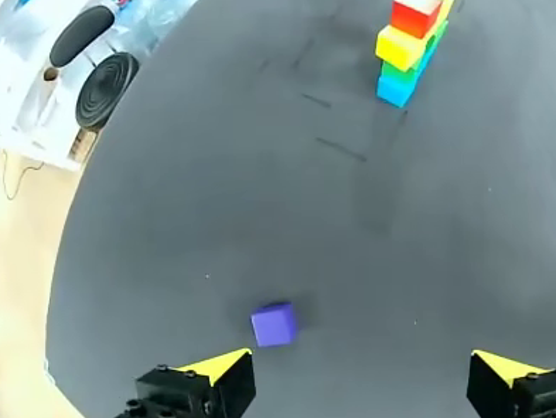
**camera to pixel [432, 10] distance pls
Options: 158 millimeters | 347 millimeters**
158 millimeters

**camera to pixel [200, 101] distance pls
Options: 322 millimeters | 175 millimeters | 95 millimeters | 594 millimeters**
322 millimeters

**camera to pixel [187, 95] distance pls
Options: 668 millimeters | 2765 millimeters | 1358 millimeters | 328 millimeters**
328 millimeters

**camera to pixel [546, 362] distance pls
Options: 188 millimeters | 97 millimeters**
188 millimeters

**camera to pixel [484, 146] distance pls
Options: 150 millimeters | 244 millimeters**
244 millimeters

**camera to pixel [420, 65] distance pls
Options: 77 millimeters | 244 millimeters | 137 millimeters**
244 millimeters

